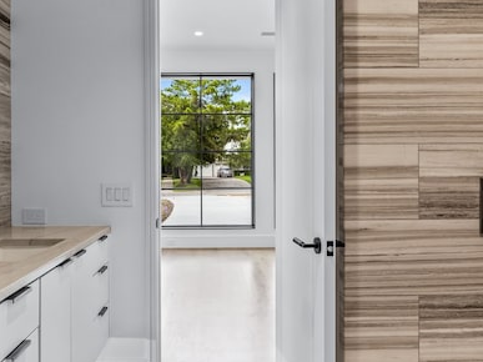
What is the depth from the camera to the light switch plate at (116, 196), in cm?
280.9
